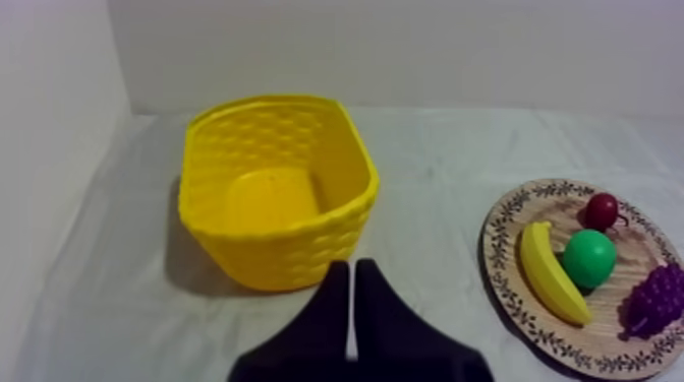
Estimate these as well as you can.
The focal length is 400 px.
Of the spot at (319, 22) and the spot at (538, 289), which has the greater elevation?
The spot at (319, 22)
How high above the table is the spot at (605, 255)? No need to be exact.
~6 cm
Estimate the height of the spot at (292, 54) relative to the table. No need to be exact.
~10 cm
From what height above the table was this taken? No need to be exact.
~35 cm
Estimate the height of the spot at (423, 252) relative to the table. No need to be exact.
~0 cm
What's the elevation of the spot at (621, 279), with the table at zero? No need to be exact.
~0 cm
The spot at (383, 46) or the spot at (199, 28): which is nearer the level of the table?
The spot at (383, 46)
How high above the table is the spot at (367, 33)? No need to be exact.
~14 cm
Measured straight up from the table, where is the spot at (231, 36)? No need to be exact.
~14 cm
